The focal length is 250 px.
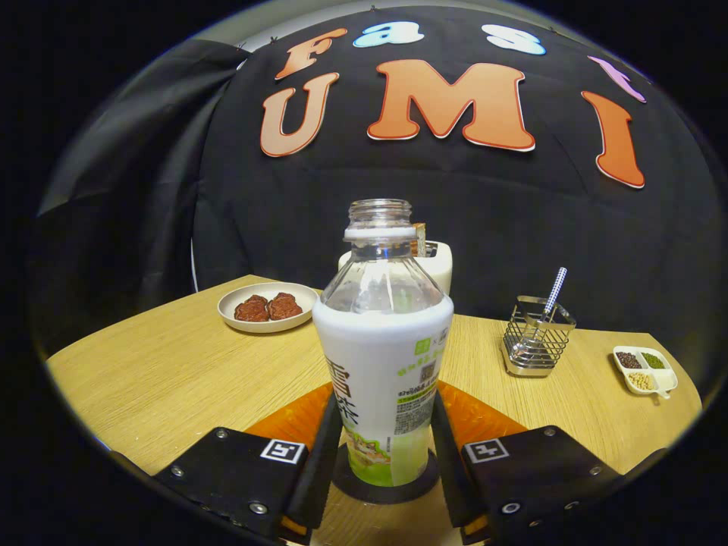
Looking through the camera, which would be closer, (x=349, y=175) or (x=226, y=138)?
(x=349, y=175)

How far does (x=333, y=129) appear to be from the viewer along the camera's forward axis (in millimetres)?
492

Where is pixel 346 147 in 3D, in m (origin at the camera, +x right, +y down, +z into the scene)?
(-0.046, -0.321, 0.489)

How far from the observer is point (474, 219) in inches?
16.16

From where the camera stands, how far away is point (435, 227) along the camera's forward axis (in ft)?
1.465

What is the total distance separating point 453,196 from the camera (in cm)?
41.7

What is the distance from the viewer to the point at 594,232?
308 mm

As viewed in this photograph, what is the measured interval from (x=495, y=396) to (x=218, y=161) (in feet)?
3.537

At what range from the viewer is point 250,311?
35.5cm

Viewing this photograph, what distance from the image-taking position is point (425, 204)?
44.4 cm

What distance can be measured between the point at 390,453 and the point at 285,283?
1.293 ft

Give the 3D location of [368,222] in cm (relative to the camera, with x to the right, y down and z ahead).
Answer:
(0.1, -2.2, 9.3)

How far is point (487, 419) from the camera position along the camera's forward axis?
0.082 meters

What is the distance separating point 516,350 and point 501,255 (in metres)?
0.223

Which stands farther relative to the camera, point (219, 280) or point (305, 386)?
point (219, 280)

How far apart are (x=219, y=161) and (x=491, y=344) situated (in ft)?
3.393

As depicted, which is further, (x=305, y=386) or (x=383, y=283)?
(x=305, y=386)

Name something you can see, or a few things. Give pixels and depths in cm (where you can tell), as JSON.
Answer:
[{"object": "bottle", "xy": [383, 356], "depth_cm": 8.0}, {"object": "wooden table", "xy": [162, 380]}, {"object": "dark round coaster", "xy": [384, 491]}, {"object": "white cup", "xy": [440, 265]}, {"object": "wire holder", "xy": [537, 337]}, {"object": "plate", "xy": [267, 307], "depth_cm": 37.7}]
